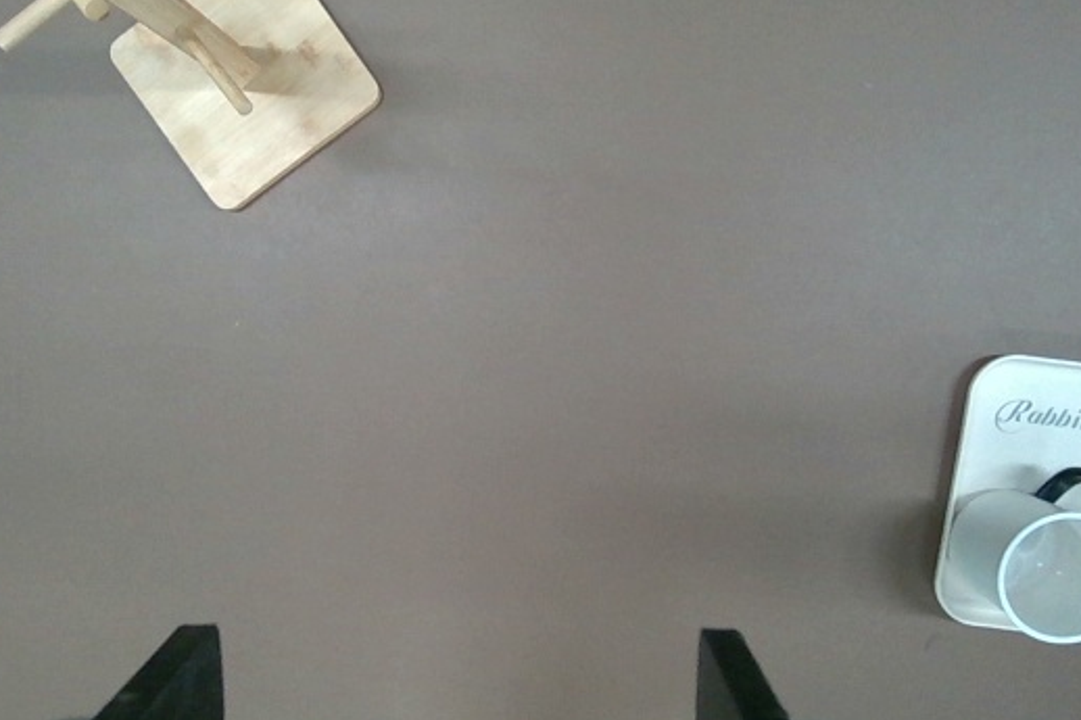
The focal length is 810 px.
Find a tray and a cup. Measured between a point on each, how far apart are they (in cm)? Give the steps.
Tray: pixel (1038, 416), depth ≈ 64.0 cm
Cup: pixel (1052, 566), depth ≈ 64.1 cm
Gap in the image plane ≈ 12.1 cm
Depth gap = 64.1 − 64.0 = 0.1 cm
Straight-line distance = √(gap in the image plane² + depth gap²) = √(12.1² + 0.1²) = 12.1 cm
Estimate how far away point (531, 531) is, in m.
0.66
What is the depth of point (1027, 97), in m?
0.62
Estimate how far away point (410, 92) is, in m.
0.63
